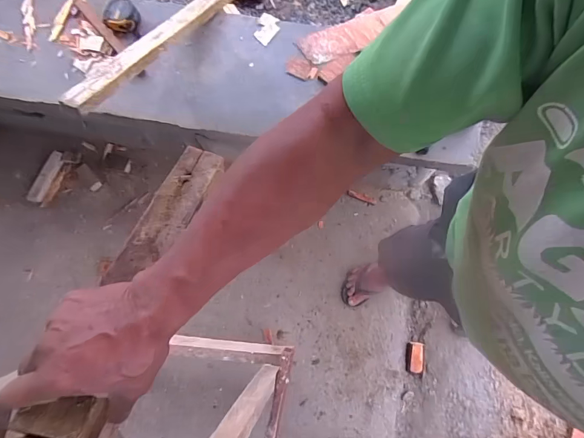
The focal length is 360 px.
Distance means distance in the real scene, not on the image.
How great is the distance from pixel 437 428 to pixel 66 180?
1.617 meters

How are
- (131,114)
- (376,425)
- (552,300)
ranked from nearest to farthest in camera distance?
(552,300) → (131,114) → (376,425)

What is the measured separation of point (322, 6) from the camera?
1.396 meters

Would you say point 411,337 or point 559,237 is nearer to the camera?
point 559,237

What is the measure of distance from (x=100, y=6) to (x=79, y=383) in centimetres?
101.5

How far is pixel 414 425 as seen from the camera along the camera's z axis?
3.915ft

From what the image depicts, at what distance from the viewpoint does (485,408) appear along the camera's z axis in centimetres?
117.0

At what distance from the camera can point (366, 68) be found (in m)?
0.235

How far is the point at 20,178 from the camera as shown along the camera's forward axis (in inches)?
57.93

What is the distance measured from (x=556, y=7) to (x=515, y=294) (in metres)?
0.205

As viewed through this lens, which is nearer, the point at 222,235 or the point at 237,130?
the point at 222,235

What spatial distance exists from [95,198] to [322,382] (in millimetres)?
1058

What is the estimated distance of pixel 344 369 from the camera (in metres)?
1.218

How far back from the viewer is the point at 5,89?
955 millimetres

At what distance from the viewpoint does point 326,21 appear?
1385 millimetres

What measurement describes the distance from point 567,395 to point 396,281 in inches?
22.39

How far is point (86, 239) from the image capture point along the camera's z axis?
135.5cm

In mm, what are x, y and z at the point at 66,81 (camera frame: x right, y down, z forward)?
(-579, -357, 960)

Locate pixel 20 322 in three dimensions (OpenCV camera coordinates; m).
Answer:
(-0.900, 0.345, 1.261)

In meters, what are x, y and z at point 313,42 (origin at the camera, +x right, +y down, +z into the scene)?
(0.048, -0.373, 0.745)

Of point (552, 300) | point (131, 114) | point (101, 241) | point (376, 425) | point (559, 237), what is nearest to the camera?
point (559, 237)

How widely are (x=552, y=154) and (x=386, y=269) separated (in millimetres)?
662
